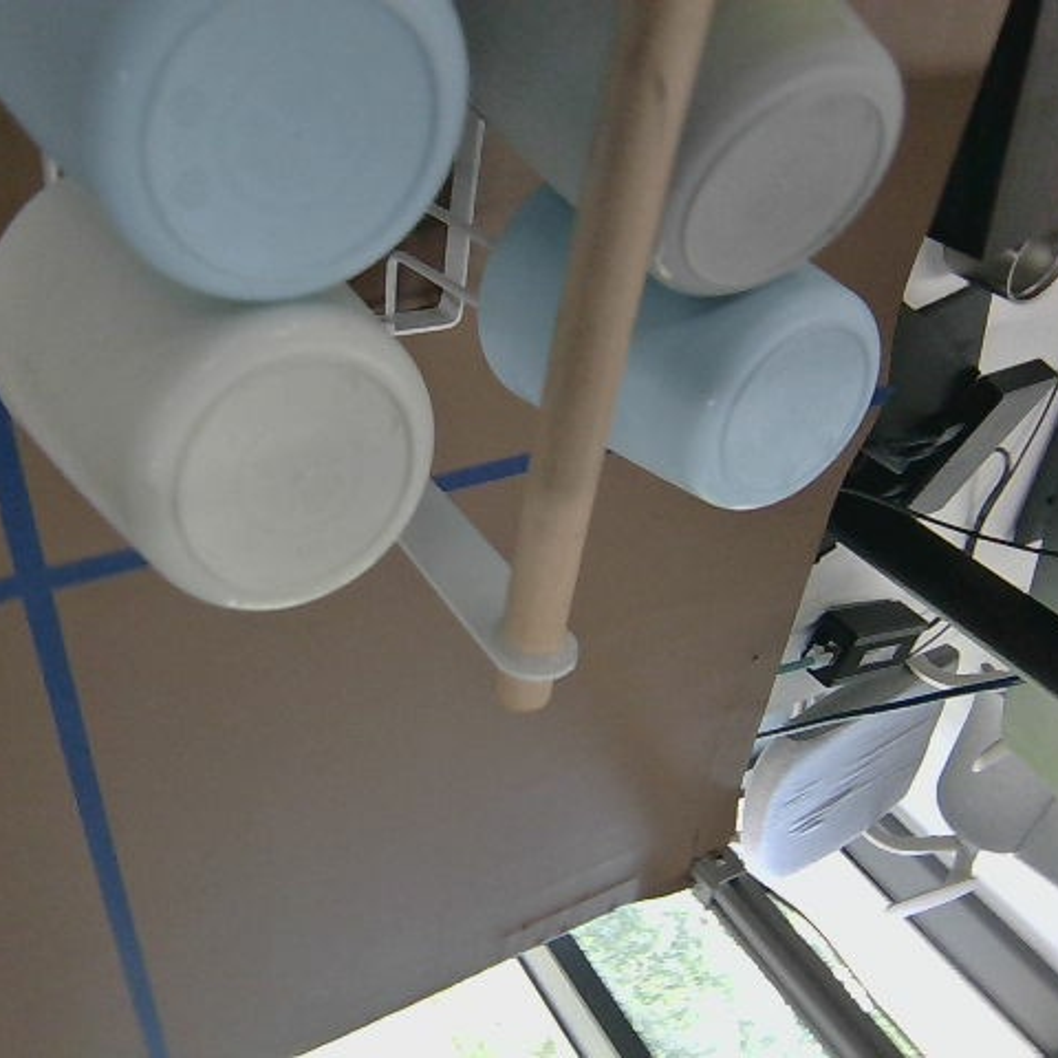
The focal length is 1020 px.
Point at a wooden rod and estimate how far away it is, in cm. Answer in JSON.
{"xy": [651, 67], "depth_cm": 14.5}
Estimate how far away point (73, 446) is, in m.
0.17
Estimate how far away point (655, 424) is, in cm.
22.5
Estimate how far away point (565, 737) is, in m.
0.56
